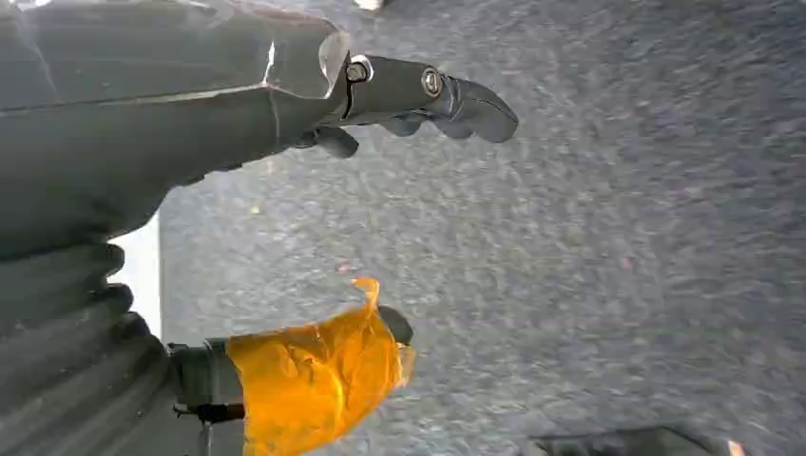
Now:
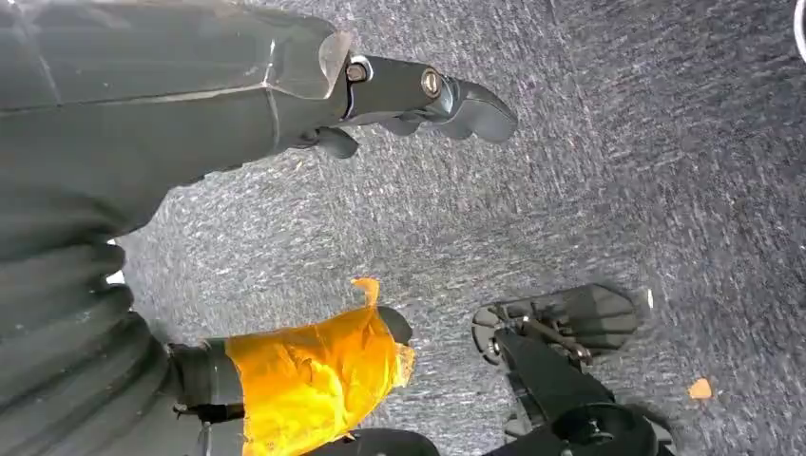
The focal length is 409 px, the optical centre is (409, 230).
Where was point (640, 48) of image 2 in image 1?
[695, 173]
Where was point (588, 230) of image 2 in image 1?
[651, 360]
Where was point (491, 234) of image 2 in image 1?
[540, 355]
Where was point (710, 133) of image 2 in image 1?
[787, 262]
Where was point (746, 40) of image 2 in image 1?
out of view
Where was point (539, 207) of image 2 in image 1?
[593, 330]
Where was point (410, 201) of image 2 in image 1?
[452, 313]
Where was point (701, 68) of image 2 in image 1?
[767, 195]
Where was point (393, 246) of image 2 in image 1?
[433, 360]
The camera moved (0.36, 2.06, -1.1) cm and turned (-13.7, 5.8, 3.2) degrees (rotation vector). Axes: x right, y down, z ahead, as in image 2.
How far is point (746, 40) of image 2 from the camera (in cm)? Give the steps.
In image 1: out of view, so can't triangulate
Depth by eye ≈ 45.8 cm
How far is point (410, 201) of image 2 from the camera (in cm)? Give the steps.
In image 1: (452, 313)
Lens distortion: small
Corrected for the turn = (452, 313) rotated by (13.7, -5.8, -3.2) degrees = (412, 213)
Disparity in y = 213 - 201 = 12 px
Pixels from centre = 213 - 230 = -17 px
Depth = (focal length * move down - pixels from centre * move ahead) / disparity = (409 * 2.06 - (-17) * (-1.1)) / 12 = (842.54 - 18.7) / 12 = 823.84 / 12 = 68.7 cm
